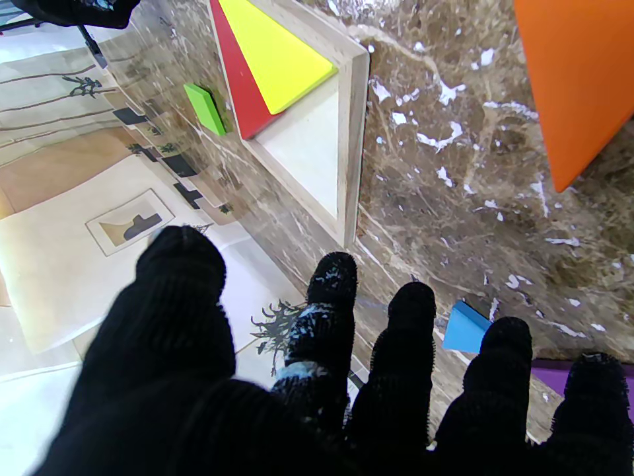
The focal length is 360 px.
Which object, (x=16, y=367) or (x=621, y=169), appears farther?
(x=16, y=367)

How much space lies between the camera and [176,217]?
2.113 feet

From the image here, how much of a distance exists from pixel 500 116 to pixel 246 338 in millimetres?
459

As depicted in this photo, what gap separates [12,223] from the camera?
25.54 inches

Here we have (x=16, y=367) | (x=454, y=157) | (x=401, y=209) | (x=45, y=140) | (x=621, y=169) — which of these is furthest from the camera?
(x=45, y=140)

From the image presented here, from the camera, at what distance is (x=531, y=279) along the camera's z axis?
15.6cm

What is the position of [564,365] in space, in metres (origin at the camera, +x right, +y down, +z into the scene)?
(0.119, 0.061, 0.159)

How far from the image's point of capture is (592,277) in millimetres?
129

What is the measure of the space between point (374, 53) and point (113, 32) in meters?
0.602

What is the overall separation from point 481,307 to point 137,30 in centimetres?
52.6

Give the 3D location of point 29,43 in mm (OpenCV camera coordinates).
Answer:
(-1017, -692, 1413)

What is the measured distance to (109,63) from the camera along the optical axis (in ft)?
2.592

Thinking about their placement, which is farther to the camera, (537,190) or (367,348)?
(367,348)

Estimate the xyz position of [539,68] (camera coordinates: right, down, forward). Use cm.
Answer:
(6.7, -5.1, 10.1)

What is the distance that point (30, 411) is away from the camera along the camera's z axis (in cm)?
45.9

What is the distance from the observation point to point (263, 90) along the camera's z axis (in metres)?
0.252

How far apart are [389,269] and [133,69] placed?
1.957 ft

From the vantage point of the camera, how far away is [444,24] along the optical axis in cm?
13.0

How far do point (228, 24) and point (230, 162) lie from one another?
234mm

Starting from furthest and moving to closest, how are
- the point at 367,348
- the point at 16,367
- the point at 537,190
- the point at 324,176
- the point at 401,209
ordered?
the point at 16,367 → the point at 367,348 → the point at 324,176 → the point at 401,209 → the point at 537,190

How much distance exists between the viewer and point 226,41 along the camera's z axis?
0.861ft

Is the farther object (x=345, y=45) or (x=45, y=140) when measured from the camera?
(x=45, y=140)

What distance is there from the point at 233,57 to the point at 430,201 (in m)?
0.181
